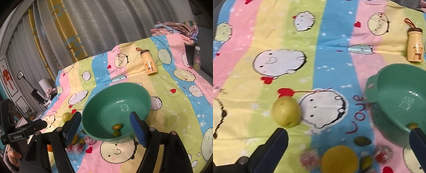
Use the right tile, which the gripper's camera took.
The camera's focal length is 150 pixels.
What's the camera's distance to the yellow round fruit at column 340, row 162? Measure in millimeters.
179 mm
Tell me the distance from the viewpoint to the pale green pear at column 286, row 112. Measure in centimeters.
24.4 cm
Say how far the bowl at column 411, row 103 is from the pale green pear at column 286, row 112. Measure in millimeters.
294 mm
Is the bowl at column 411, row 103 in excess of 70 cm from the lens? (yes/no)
no
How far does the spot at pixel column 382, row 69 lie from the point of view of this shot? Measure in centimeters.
28.1 cm
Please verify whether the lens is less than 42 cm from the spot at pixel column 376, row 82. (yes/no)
yes
